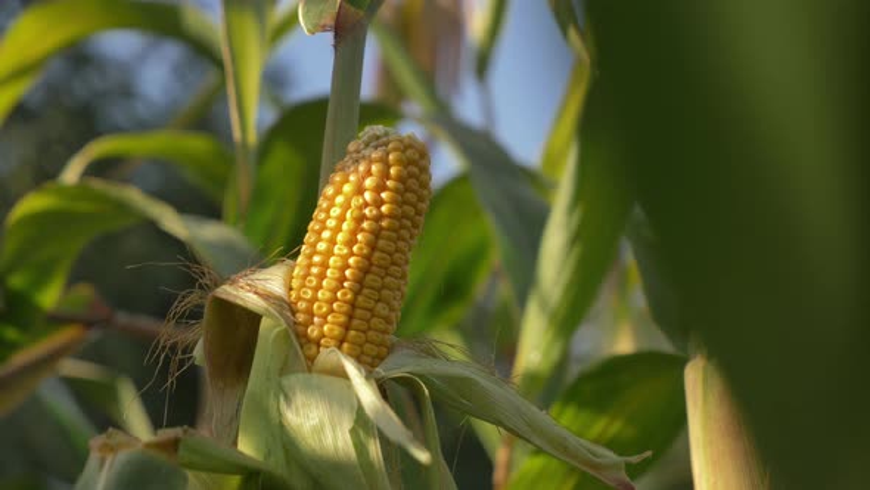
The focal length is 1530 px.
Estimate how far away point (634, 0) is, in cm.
34.6
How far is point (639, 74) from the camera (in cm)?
34.8
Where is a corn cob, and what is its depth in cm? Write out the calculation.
Position in the image: (360, 247)
Edges: (310, 362), (392, 132)
Span in pixels = √((392 − 310)² + (362 − 132)²) = 244 px
Actual span ≈ 10.4 cm
Distance from the camera = focal length × actual span ÷ span in pixels = 1530 × 10.4 ÷ 244 = 65.2 cm
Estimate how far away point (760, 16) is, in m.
0.347
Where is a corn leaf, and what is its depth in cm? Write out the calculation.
Position in the image: (571, 257)
Edges: (533, 396), (603, 107)
Span in pixels = √((603 − 533)² + (396 − 107)²) = 297 px
Actual span ≈ 17.2 cm
Distance from the camera = focal length × actual span ÷ span in pixels = 1530 × 17.2 ÷ 297 = 88.6 cm
